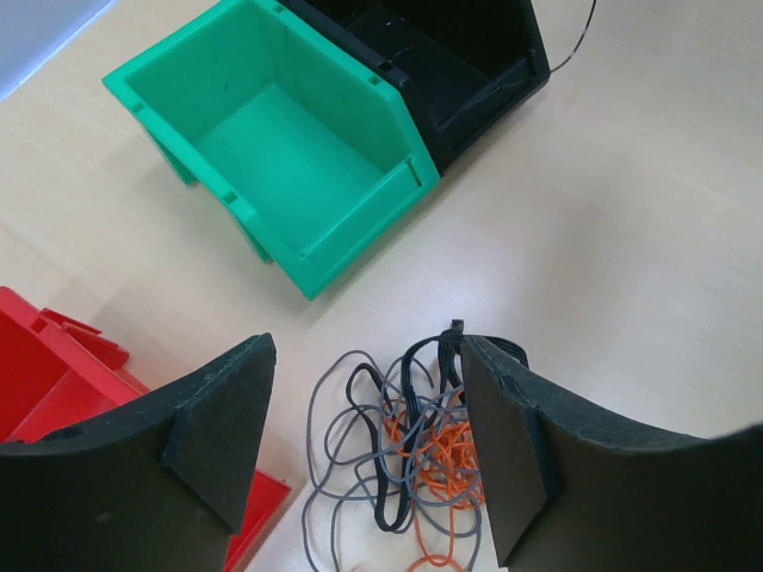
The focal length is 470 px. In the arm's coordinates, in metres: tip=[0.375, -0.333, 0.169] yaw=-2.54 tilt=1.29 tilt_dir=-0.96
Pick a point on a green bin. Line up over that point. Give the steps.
Green bin: at (255, 107)
Spot straight below the gripper: (387, 412)
Offset right in the image ≈ -0.102 m
Offset up in the image ≈ 0.237 m
Image right, in the arm's axes = (cos(yaw), sin(yaw)) = (cos(-2.54), sin(-2.54)) = (-0.824, -0.566)
Image up, in the arm's axes = (-sin(yaw), cos(yaw)) = (0.566, -0.824)
Move = offset right * image right + offset up * image up = -0.102 * (-0.824, -0.566) + 0.237 * (0.566, -0.824) = (0.218, -0.138) m
Target = tip + move = (0.375, -0.333) + (0.218, -0.138) = (0.593, -0.471) m
Length of the move = sqrt(0.218^2 + (-0.138)^2) = 0.258 m
Lined up before moving (within 0.02 m)? 0.258 >= 0.02, so no
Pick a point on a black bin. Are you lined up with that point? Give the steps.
Black bin: at (465, 60)
Spot straight below the gripper: (387, 412)
Offset right in the image ≈ 0.067 m
Offset up in the image ≈ 0.278 m
Image right, in the arm's axes = (cos(yaw), sin(yaw)) = (cos(-2.54), sin(-2.54)) = (-0.824, -0.566)
Image up, in the arm's axes = (-sin(yaw), cos(yaw)) = (0.566, -0.824)
Move = offset right * image right + offset up * image up = 0.067 * (-0.824, -0.566) + 0.278 * (0.566, -0.824) = (0.102, -0.267) m
Target = tip + move = (0.375, -0.333) + (0.102, -0.267) = (0.477, -0.600) m
Length of the move = sqrt(0.102^2 + (-0.267)^2) = 0.286 m
Lined up (within 0.02 m)? 0.286 >= 0.02, so no
